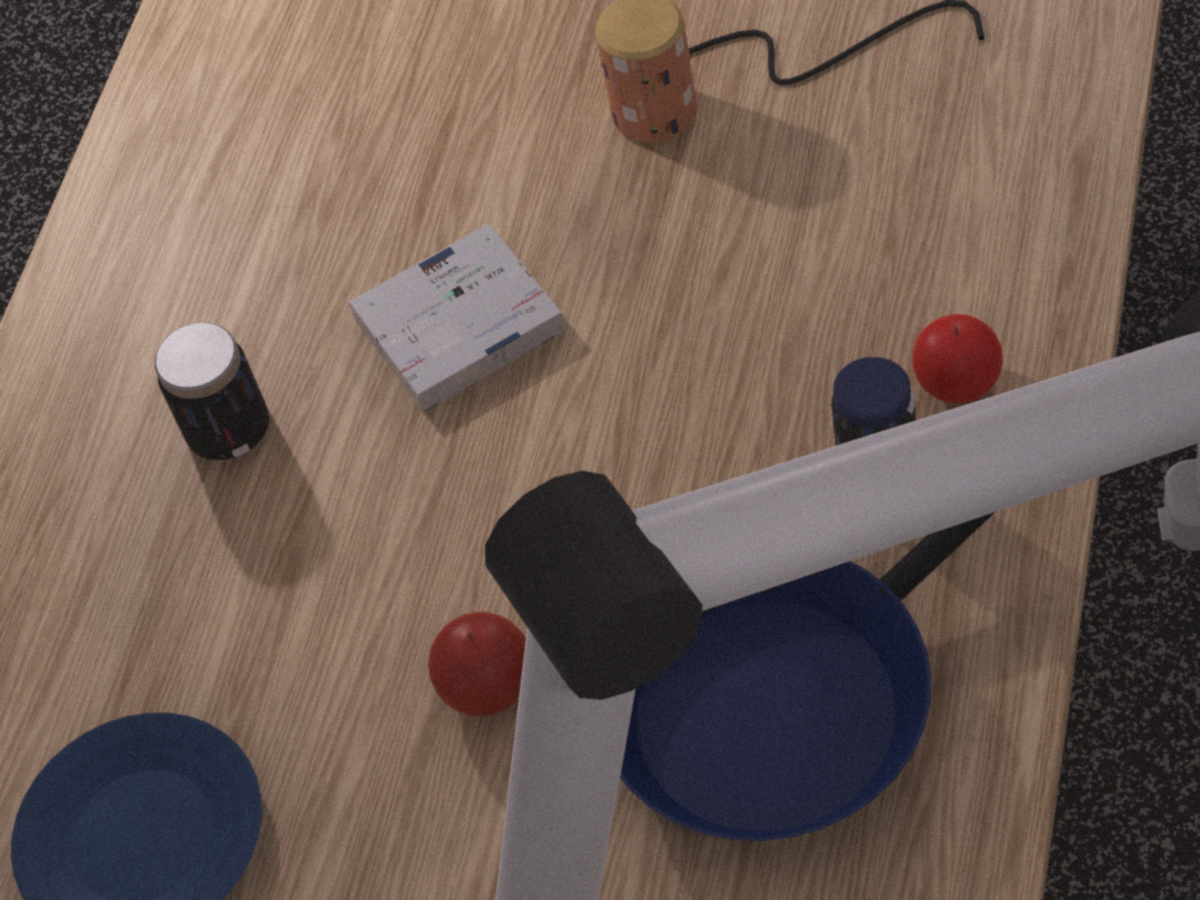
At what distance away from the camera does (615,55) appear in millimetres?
2005

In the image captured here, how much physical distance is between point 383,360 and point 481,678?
359 mm

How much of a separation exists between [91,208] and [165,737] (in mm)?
552

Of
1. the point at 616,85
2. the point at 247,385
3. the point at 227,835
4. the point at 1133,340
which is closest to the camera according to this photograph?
the point at 227,835

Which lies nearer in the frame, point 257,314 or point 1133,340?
point 257,314

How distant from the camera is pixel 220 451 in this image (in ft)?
6.373

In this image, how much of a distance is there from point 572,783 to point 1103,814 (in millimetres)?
1256

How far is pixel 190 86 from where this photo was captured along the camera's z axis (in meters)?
2.204

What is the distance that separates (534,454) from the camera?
1920mm

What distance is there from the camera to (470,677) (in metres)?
1.740

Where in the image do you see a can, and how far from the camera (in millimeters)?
(647, 69), 2010 millimeters

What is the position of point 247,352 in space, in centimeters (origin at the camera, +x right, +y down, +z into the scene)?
(-29.1, -8.1, 201.9)

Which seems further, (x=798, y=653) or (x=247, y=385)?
(x=247, y=385)

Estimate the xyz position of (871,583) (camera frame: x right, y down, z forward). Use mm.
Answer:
(196, 96, 1761)

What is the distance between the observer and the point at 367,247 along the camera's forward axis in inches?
81.33

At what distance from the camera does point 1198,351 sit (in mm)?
1317

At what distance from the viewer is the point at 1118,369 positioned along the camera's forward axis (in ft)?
4.265

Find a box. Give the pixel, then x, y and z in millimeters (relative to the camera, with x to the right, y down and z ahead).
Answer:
[457,317], at (-115, -107, 1977)

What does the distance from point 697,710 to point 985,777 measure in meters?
0.211
